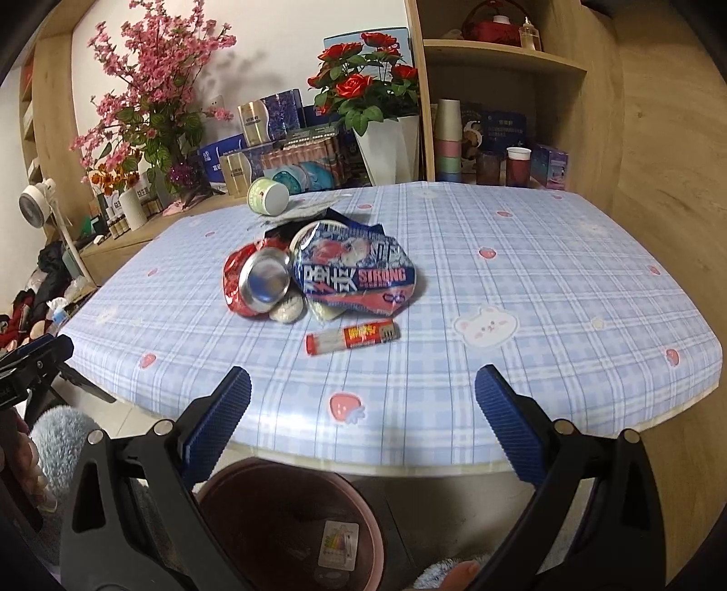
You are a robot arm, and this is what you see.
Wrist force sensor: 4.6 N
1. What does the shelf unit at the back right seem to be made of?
It seems to be made of light-coloured wood.
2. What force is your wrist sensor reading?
My wrist force sensor reads 4.6 N.
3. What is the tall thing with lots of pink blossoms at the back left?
It is a vase or arrangement of pink blossom branches.
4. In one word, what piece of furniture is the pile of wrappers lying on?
Table
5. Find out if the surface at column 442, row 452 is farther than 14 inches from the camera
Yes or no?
no
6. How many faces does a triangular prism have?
Five faces
